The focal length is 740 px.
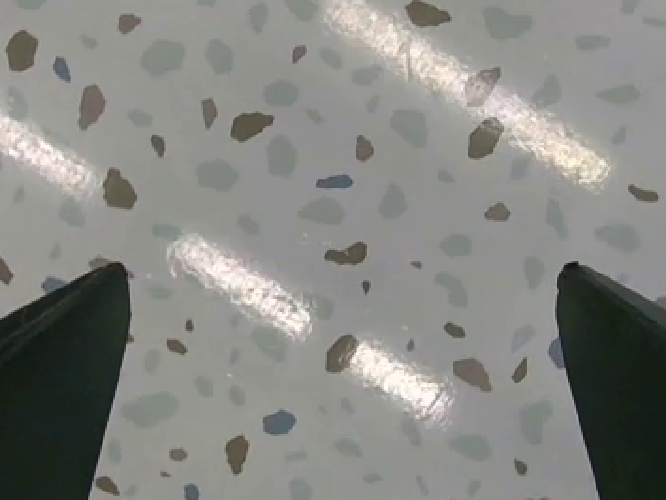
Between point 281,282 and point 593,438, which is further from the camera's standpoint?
point 281,282

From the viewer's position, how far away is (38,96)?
1.108ft

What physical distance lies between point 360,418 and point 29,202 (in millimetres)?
186

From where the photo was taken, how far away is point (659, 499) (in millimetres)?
104

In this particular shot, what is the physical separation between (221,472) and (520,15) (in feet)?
0.837

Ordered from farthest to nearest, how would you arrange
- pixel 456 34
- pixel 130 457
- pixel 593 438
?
pixel 130 457
pixel 456 34
pixel 593 438

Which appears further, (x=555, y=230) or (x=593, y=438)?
(x=555, y=230)

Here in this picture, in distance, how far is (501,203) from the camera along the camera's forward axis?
0.333 meters

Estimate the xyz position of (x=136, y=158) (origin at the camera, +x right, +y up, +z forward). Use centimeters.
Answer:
(-9.0, 4.2, 34.0)

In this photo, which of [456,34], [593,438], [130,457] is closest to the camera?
[593,438]

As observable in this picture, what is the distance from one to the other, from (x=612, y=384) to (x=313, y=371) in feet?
0.794

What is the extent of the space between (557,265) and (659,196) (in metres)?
0.055

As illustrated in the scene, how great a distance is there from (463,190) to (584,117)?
6.2cm

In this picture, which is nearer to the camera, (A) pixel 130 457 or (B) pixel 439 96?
(B) pixel 439 96

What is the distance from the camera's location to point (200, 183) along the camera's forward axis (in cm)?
34.1

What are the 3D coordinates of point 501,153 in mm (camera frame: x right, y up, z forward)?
(75, 44, 329)

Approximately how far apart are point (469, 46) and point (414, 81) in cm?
2.9

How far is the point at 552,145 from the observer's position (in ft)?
1.071

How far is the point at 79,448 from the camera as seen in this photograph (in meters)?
0.126

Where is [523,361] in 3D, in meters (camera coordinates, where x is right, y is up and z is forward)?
(0.089, -0.052, 0.346)

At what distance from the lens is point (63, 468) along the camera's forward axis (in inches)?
4.66

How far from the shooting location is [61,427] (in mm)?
117

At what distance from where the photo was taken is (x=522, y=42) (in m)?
0.319
